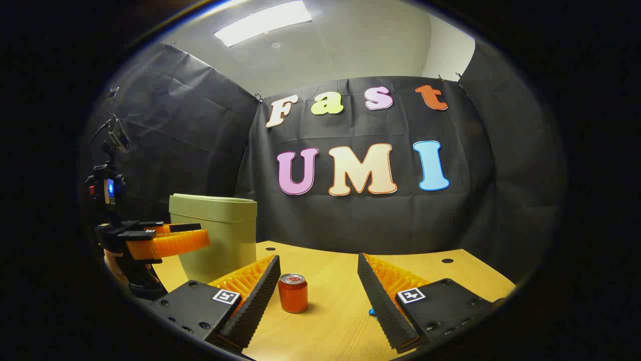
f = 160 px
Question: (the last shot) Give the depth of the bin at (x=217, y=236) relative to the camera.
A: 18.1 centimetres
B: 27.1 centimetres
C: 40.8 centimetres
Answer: B

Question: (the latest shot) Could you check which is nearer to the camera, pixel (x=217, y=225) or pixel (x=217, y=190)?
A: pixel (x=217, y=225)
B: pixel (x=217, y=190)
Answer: A

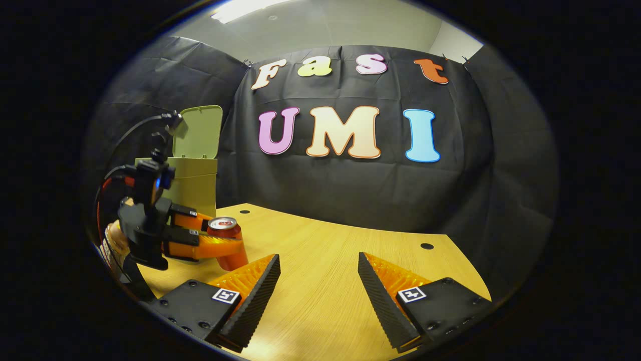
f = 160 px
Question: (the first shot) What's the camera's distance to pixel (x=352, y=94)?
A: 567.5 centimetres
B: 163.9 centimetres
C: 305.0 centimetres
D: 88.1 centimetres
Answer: D

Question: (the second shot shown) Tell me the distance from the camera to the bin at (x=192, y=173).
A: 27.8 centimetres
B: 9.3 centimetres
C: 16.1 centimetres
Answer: A

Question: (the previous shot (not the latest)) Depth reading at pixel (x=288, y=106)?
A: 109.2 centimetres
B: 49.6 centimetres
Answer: A

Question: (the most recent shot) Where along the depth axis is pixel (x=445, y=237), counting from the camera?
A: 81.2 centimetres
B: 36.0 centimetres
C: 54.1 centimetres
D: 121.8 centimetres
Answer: C

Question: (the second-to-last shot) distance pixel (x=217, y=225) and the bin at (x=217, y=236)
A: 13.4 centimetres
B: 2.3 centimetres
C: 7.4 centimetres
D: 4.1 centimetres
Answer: B

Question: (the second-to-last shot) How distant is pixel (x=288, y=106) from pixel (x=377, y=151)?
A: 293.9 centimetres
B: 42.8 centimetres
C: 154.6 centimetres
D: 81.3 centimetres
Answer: D

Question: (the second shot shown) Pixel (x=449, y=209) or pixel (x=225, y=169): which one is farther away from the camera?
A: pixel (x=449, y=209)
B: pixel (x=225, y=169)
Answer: B

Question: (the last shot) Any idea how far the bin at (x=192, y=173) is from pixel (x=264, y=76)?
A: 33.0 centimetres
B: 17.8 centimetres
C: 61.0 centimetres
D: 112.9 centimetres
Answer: D

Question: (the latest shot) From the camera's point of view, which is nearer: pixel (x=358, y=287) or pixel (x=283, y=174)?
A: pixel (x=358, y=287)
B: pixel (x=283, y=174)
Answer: A

